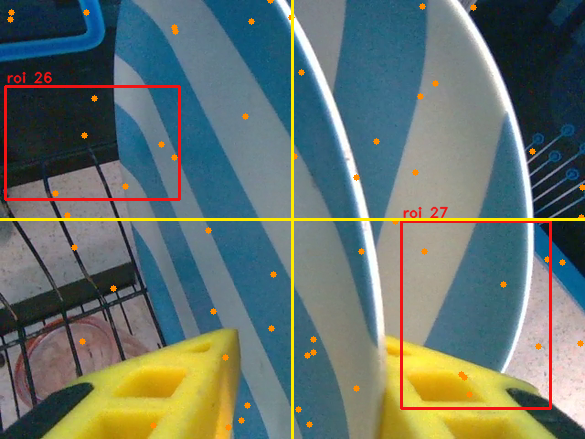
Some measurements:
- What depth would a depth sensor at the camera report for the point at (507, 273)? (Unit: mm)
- 81 millimeters.
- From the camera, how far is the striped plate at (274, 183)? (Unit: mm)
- 83 millimeters.
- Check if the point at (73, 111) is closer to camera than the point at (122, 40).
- Nope.
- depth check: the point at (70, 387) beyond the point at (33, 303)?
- Nope.
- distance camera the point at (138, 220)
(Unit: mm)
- 209 millimeters.
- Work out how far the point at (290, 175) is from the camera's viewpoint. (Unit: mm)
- 77 millimeters.
